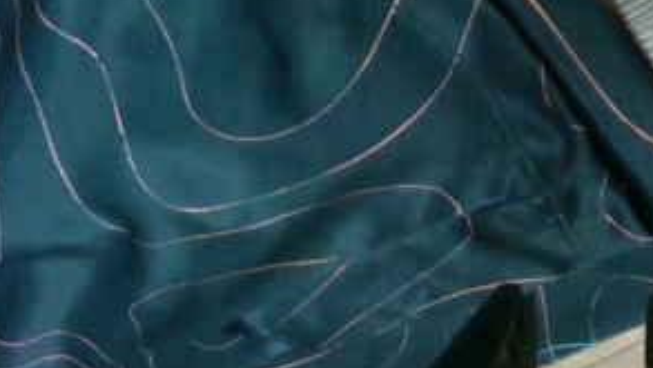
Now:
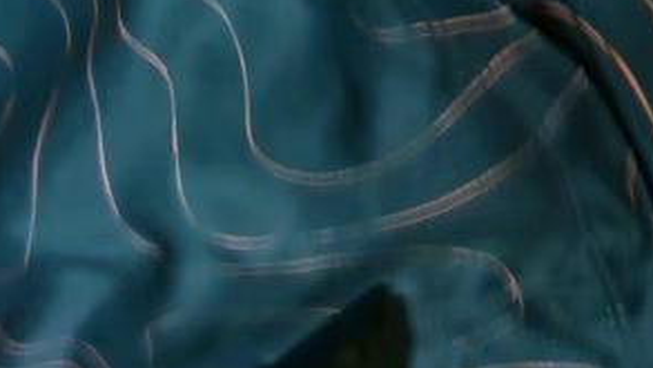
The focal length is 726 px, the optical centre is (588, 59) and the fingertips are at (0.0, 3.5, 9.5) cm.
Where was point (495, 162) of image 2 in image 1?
[425, 97]
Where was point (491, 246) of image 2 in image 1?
[432, 177]
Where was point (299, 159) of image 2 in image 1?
[241, 123]
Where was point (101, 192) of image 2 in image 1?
[59, 182]
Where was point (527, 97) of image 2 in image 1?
[437, 28]
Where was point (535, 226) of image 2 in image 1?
[469, 150]
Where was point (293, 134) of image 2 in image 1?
[229, 99]
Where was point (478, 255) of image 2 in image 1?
[422, 188]
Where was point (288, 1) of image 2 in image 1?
out of view
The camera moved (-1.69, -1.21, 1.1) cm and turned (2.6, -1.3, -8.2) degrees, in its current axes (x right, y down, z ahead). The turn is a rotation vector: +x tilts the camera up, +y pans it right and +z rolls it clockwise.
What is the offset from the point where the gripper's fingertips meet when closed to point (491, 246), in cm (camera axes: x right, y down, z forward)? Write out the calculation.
Same point in image 1: (432, 177)
Lens distortion: small
With the camera's turn undone = (432, 177) rotated by (-2.6, 1.3, 8.2) degrees = (430, 188)
Shift in x = 430 − 491 = -61 px
Pixels from centre = 430 − 588 = -158 px
Depth = (focal length × move right − pixels from centre × move ahead) ÷ shift = (726 × (-1.69) − (-158) × 1.1) ÷ (-61) = (-1226.94 − (-173.8)) ÷ (-61) = -1053.14 ÷ (-61) = 17.3 cm
Right of the camera = (x − centre x) × depth ÷ focal length = (491 − 588) × 17.3 ÷ 726 = -2.3 cm
Down from the camera = (y − centre y) × depth ÷ focal length = (246 − 59) × 17.3 ÷ 726 = 4.5 cm
From the fingertips = (right, down, depth) − fingertips = (-2.3, 4.5, 17.3) − (0.0, 3.5, 9.5) = (-2.3, 1.0, 7.8) cm
Between the fingers? no
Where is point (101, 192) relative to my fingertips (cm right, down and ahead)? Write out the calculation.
Same point in image 1: (59, 182)
Lens distortion: small
With the camera's turn undone = (59, 182) rotated by (-2.6, 1.3, 8.2) degrees = (66, 139)
Shift in y = 139 − 192 = -53 px
Pixels from centre = 139 − 59 = 80 px
Depth = (focal length × move down − pixels from centre × move ahead) ÷ shift = (726 × (-1.21) − 80 × 1.1) ÷ (-53) = (-878.46 − 88) ÷ (-53) = -966.46 ÷ (-53) = 18.2 cm
Right of the camera ≈ -12.4 cm
Down from the camera ≈ 3.4 cm
From the fingertips = (right, down, depth) − fingertips = (-12.4, 3.4, 18.2) − (0.0, 3.5, 9.5) = (-12.4, -0.1, 8.7) cm
Between the fingers? no
